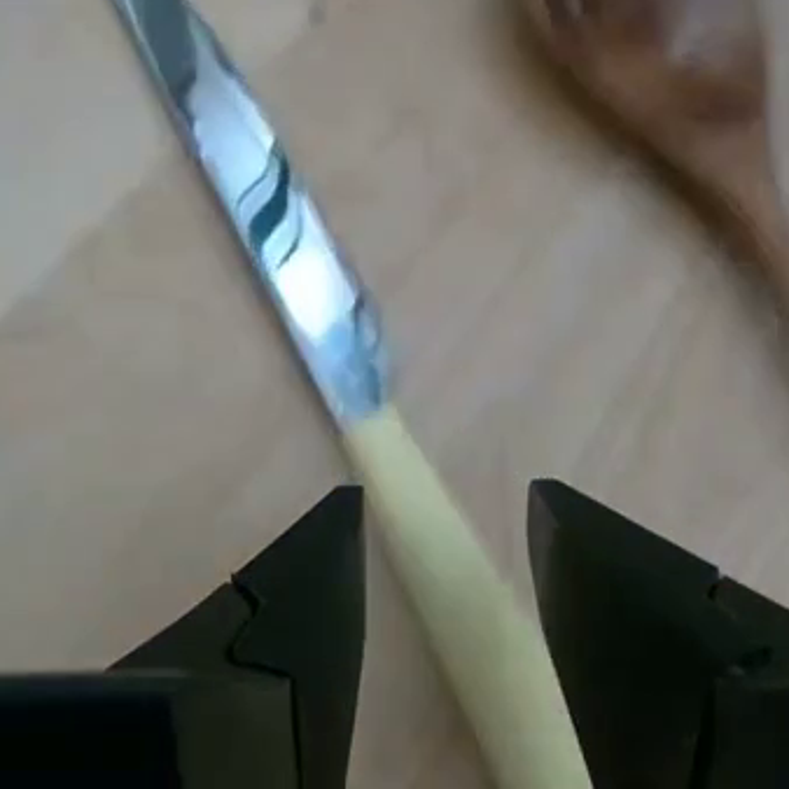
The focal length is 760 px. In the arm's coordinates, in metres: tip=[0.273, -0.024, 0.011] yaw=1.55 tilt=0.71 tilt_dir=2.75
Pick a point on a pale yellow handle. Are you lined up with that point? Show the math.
Pale yellow handle: pixel (426, 519)
Going straight down, the gripper lands at: (392, 525)
Offset right in the image ≈ 0.006 m
Offset up in the image ≈ 0.001 m
Image right, in the arm's axes = (cos(yaw), sin(yaw)) = (cos(1.55), sin(1.55)) = (0.021, 1.000)
Image up, in the arm's axes = (-sin(yaw), cos(yaw)) = (-1.000, 0.021)
Move = offset right · image right + offset up · image up = 0.006 · (0.021, 1.000) + 0.001 · (-1.000, 0.021) = (-0.001, 0.006) m
New position = tip + move = (0.273, -0.024) + (-0.001, 0.006) = (0.272, -0.018) m
Distance to move = √((-0.001)² + 0.006²) = 0.006 m
Lined up (within 0.02 m)? 0.006 < 0.02, so yes
